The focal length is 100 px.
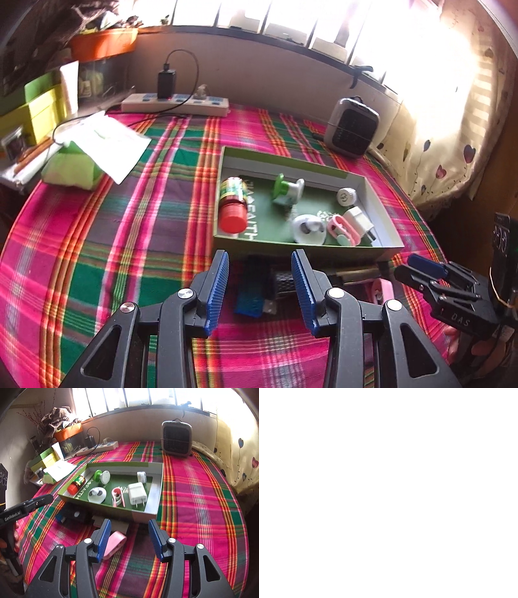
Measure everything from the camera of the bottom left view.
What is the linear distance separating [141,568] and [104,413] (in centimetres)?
75.5

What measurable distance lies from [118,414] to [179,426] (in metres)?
0.409

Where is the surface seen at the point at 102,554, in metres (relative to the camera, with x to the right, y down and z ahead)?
(-0.023, 0.051, 0.076)

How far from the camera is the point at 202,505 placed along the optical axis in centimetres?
16.5

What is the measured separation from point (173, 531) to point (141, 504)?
8.0 centimetres

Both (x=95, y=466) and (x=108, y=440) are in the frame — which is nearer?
(x=95, y=466)

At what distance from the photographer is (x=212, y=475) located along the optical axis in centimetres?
22.3

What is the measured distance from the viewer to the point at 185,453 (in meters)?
0.293

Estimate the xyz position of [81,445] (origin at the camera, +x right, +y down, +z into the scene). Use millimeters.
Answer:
(-374, -406, 653)

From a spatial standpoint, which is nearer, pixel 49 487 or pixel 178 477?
pixel 178 477

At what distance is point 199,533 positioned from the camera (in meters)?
0.129

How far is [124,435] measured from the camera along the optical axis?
21.24 inches

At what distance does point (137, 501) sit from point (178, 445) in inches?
10.45

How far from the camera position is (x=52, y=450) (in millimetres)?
508

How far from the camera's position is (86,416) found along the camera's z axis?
519 mm

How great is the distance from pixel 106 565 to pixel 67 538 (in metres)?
0.101

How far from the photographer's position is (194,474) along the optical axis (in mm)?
236

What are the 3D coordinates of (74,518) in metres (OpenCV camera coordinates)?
(-0.104, 0.044, 0.170)

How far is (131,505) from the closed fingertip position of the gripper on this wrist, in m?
0.069

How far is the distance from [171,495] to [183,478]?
0.249ft

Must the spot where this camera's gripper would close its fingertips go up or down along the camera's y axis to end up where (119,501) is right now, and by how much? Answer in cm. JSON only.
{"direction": "up", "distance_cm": 2.6}

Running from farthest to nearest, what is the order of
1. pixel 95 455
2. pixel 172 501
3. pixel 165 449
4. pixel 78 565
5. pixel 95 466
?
1. pixel 95 455
2. pixel 165 449
3. pixel 95 466
4. pixel 172 501
5. pixel 78 565

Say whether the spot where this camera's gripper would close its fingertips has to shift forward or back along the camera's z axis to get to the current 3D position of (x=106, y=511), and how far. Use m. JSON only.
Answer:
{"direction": "forward", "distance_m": 0.043}

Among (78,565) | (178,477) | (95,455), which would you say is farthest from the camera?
(95,455)

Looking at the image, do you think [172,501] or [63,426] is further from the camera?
[63,426]

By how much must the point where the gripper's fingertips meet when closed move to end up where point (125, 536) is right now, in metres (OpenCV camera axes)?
(-0.006, 0.024, 0.012)

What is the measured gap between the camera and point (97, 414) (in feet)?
1.624
